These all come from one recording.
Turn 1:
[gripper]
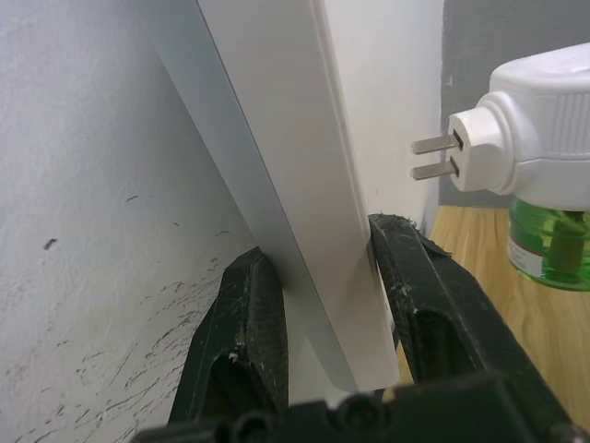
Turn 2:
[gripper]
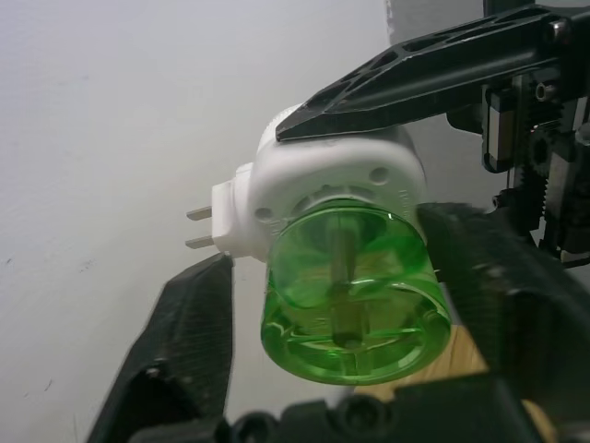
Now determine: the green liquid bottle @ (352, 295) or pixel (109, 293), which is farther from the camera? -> Pixel (109, 293).
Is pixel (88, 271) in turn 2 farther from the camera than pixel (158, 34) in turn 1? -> Yes.
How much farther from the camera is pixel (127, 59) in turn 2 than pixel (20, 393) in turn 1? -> 13 centimeters.
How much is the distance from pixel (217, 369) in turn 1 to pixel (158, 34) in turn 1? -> 6 centimeters.
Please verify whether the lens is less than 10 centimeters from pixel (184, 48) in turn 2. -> No.
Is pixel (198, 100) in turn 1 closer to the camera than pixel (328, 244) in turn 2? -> Yes.
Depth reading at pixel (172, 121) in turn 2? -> 23 centimeters.
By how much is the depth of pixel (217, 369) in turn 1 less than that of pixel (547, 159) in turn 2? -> 5 centimeters.
